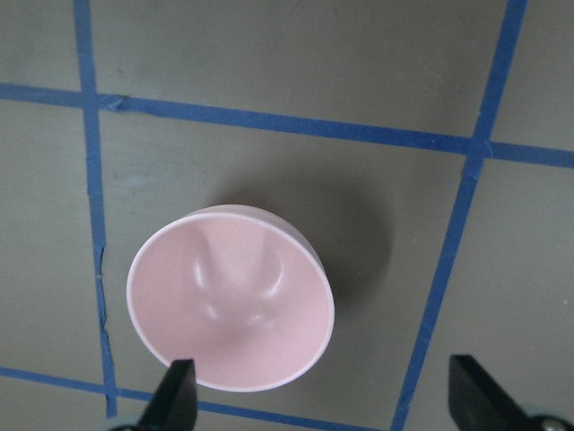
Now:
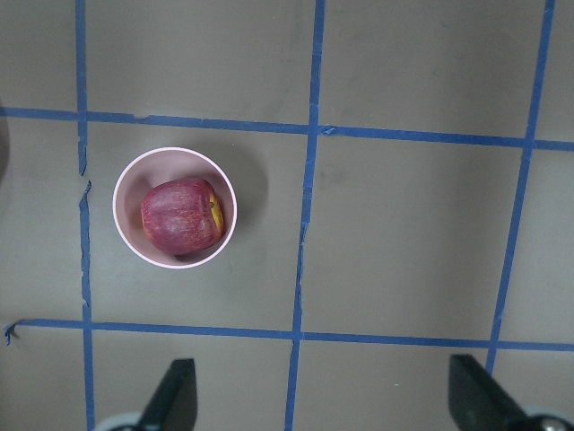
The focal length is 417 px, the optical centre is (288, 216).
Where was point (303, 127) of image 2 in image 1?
[73, 96]
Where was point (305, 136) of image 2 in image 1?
[79, 111]
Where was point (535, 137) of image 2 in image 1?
[492, 138]
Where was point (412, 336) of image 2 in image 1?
[272, 413]
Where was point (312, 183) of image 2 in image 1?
[101, 189]
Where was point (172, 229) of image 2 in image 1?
out of view
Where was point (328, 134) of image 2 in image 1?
[116, 109]
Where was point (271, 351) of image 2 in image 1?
[80, 405]
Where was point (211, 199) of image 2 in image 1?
out of view
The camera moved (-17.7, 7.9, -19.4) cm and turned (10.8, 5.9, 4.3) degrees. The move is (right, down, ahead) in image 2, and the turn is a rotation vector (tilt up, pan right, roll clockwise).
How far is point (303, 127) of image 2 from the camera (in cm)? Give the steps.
Match in image 1: (73, 96)
Lens distortion: small
Corrected for the turn = (73, 96) rotated by (-10.8, -5.9, -4.3) degrees = (18, 191)
Disparity in x = 18 - 303 = -285 px
Pixels from centre = 18 - 288 = -270 px
Depth = (focal length * move right - pixels from centre * move ahead) / disparity = (417 * (-17.7) - (-270) * (-19.4)) / (-285) = (-7380.9 - 5238) / (-285) = -12618.9 / (-285) = 44.3 cm
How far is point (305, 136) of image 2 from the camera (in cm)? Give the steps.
Match in image 1: (79, 111)
Lens distortion: small
Corrected for the turn = (79, 111) rotated by (-10.8, -5.9, -4.3) degrees = (24, 206)
Disparity in x = 24 - 305 = -281 px
Pixels from centre = 24 - 288 = -264 px
Depth = (focal length * move right - pixels from centre * move ahead) / disparity = (417 * (-17.7) - (-264) * (-19.4)) / (-281) = (-7380.9 - 5121.6) / (-281) = -12502.5 / (-281) = 44.5 cm
